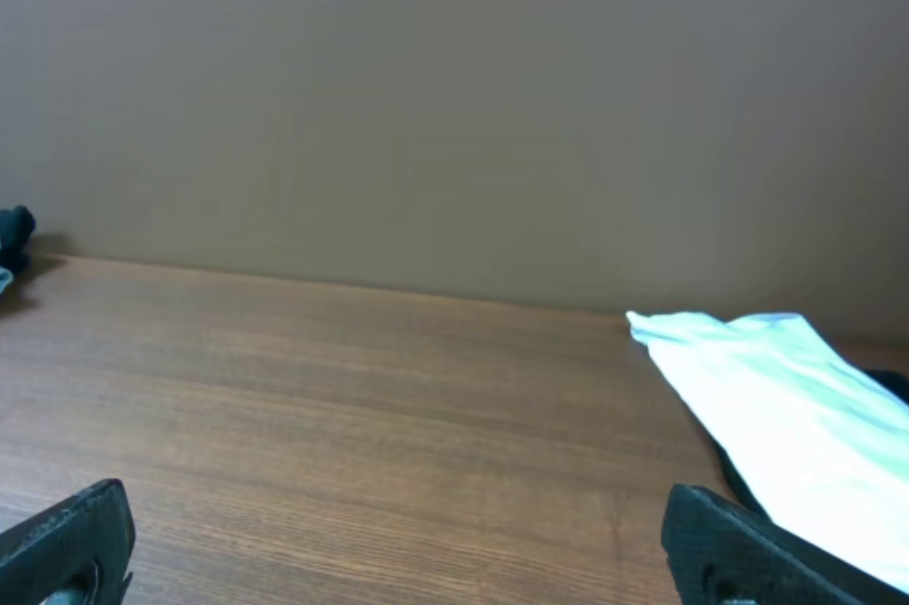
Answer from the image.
Lining my fingers up with the white garment located at (850, 469) takes a sideways move of 29.2 centimetres to the right.
Along where the gripper points, the separation between its tips and the white garment located at (850, 469) is 21.8 centimetres.
